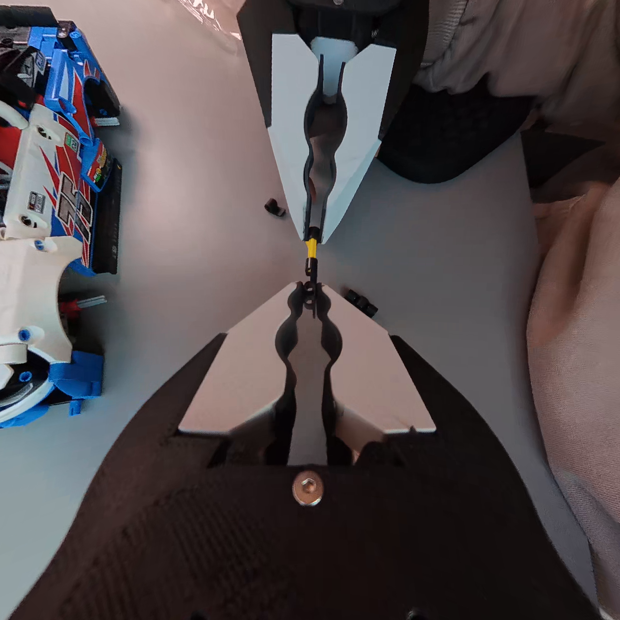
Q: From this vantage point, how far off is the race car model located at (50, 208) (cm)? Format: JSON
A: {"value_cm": 14.7}
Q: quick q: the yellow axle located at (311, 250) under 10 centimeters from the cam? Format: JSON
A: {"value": false}
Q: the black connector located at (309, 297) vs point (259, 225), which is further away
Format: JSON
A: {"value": "point (259, 225)"}
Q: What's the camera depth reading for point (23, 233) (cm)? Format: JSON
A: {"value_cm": 13.4}
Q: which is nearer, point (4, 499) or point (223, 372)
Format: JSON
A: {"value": "point (223, 372)"}
